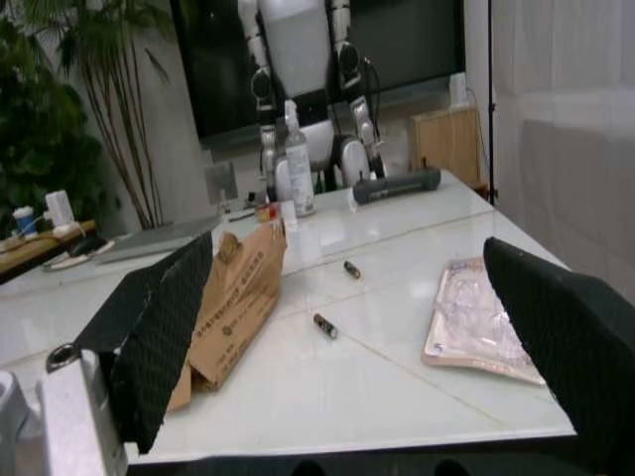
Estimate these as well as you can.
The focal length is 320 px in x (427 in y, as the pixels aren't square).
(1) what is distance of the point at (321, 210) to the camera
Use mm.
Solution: Approx. 809 mm
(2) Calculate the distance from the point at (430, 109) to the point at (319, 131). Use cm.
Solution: Approx. 144.4 cm
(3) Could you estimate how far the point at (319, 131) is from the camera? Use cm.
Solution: Approx. 101.8 cm
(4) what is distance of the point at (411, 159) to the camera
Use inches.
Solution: Approx. 85.3 in
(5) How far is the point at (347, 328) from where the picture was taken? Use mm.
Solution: Approx. 372 mm
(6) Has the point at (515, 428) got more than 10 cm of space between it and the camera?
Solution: Yes
